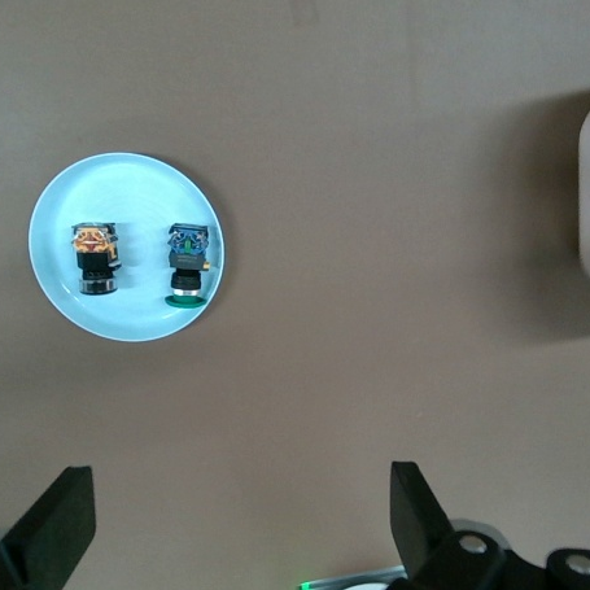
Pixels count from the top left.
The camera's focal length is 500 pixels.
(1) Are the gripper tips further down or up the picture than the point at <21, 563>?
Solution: Up.
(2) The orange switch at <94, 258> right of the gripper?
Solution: No.
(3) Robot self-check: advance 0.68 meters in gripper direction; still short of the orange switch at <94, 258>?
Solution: No.
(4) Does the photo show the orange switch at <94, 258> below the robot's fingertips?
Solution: No.
